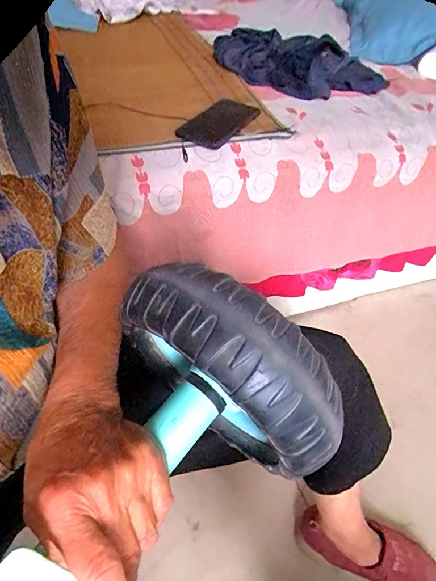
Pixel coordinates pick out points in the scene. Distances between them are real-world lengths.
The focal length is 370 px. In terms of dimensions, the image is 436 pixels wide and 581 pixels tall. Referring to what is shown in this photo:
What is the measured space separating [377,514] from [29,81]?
779mm

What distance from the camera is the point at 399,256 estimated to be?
0.842 m

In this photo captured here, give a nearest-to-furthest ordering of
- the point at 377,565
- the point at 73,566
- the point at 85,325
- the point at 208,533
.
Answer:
the point at 73,566 < the point at 85,325 < the point at 377,565 < the point at 208,533

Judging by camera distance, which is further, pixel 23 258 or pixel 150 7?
pixel 150 7

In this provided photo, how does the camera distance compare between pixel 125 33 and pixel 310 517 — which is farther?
pixel 125 33

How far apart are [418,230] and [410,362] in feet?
1.110

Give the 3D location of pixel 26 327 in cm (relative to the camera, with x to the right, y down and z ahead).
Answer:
(-14.5, 2.8, 27.8)

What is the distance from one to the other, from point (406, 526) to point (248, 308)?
653mm

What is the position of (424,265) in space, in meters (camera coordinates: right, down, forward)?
(0.521, -0.062, 0.921)

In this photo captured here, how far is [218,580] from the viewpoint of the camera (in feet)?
1.858

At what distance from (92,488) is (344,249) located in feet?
2.178

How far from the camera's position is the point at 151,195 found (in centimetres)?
53.5

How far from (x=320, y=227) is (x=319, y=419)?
1.709 feet

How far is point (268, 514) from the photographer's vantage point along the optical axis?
641mm

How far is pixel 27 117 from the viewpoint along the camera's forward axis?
0.652ft

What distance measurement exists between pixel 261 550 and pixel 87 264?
56.1 cm

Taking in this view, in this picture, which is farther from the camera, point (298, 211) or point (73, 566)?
point (298, 211)

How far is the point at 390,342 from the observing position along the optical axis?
943mm

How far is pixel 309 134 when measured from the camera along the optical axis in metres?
0.630

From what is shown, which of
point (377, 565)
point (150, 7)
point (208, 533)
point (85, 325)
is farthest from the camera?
point (150, 7)

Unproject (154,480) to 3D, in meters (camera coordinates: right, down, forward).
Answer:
(-0.040, 0.120, 0.231)

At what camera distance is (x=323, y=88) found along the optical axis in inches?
30.03

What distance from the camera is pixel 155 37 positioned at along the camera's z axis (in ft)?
3.431
